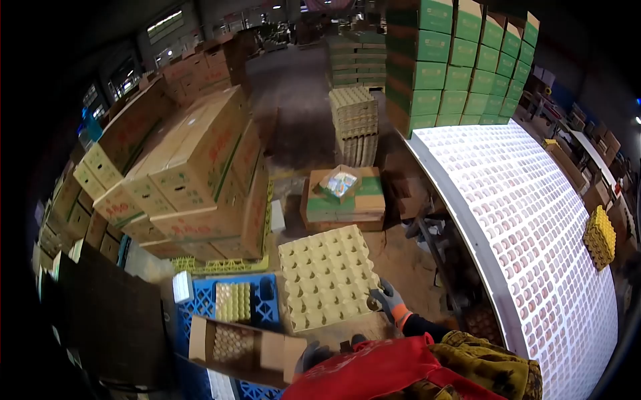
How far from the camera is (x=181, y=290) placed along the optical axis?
1.244 metres

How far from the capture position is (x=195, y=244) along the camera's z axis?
4.086ft

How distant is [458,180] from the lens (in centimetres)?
88.7

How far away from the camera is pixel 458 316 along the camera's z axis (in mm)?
987

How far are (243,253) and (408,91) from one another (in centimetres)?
153.6

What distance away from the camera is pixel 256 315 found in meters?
1.222

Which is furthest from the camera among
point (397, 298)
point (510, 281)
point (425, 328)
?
point (425, 328)

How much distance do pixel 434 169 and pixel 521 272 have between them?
686 mm

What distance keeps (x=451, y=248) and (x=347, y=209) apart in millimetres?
950

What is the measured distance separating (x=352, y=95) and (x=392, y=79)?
0.480 metres

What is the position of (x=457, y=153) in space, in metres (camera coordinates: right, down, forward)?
(0.653, -0.291, 1.001)

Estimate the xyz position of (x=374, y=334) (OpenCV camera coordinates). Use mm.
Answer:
(230, 899, 1218)

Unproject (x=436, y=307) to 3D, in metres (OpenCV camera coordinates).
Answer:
(0.732, 0.789, 1.315)

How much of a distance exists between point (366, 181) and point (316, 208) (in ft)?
1.339

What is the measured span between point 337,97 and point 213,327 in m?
1.928

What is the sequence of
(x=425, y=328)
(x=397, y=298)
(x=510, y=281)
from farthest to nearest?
1. (x=425, y=328)
2. (x=510, y=281)
3. (x=397, y=298)

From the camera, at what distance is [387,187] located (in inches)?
65.61

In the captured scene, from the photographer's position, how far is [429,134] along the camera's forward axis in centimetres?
109.4

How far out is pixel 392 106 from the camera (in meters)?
1.151

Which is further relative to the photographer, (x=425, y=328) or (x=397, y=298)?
(x=425, y=328)

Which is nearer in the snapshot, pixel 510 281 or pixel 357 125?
pixel 510 281

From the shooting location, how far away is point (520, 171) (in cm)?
92.8
